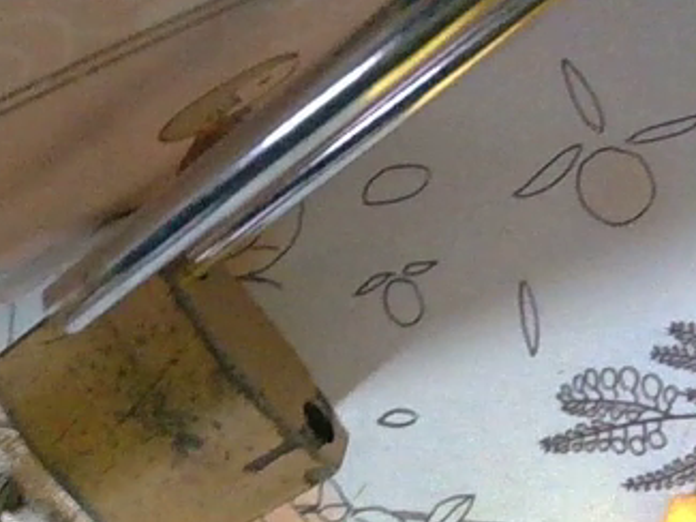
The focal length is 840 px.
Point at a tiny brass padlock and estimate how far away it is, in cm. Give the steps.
Pixel: (176, 416)
Opposite edges: (55, 479), (284, 339)
Apparent size = √((284 - 55)² + (479 - 339)²) = 268 px
True size ≈ 2.7 cm
Depth = focal length × true size / apparent size = 840 × 2.7 / 268 = 8.5 cm
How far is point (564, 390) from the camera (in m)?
0.10
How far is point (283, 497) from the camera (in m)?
0.09
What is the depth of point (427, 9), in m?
0.06
